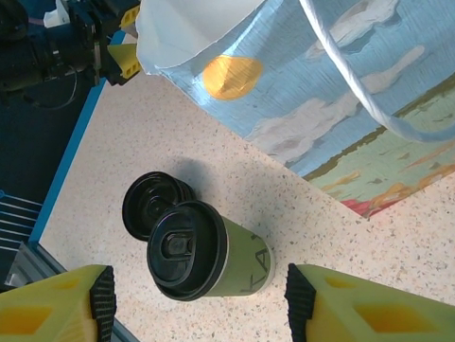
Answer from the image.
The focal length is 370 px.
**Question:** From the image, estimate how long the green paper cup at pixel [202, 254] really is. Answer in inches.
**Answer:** 4.6 inches

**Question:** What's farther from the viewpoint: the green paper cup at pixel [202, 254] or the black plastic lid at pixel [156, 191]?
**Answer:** the black plastic lid

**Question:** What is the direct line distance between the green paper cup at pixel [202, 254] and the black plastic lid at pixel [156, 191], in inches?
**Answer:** 7.8 inches

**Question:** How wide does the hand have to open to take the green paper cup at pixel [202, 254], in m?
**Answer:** 0.079 meters

